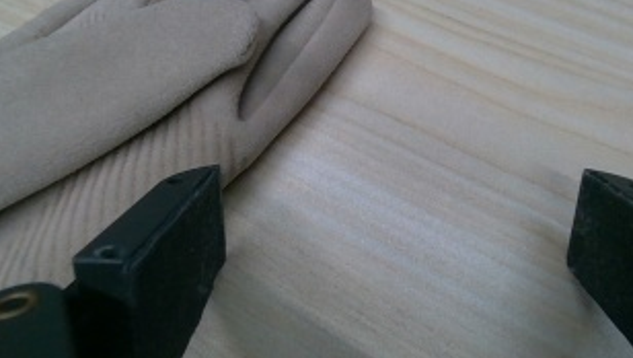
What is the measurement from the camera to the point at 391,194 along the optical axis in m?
0.111

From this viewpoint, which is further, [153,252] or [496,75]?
[496,75]

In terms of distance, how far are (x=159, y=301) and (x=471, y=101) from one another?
9.4cm

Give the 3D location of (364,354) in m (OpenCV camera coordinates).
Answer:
(0.010, 0.037, 0.096)

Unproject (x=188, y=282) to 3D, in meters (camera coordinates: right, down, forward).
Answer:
(-0.021, 0.017, 0.076)

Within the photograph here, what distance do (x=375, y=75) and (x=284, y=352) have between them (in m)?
0.077

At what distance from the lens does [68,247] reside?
93mm

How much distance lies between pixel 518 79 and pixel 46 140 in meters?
0.120

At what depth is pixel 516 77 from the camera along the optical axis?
0.124 meters

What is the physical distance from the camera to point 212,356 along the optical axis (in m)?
0.099

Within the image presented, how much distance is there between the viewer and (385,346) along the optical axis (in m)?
0.096

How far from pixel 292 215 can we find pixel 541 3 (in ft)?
0.347

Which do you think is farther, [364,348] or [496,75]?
[496,75]

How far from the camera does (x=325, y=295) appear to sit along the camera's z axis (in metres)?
0.102

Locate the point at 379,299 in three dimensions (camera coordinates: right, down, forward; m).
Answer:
(0.014, 0.027, 0.101)

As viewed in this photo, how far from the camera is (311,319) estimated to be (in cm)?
10.0

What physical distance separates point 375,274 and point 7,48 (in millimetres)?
105

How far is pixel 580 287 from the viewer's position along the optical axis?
9.8 cm

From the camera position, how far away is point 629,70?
4.81 inches

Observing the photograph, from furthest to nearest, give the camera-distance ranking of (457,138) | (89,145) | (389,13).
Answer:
(389,13)
(457,138)
(89,145)

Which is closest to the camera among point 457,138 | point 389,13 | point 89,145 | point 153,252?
point 153,252

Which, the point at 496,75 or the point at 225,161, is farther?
the point at 496,75

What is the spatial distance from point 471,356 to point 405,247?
27mm
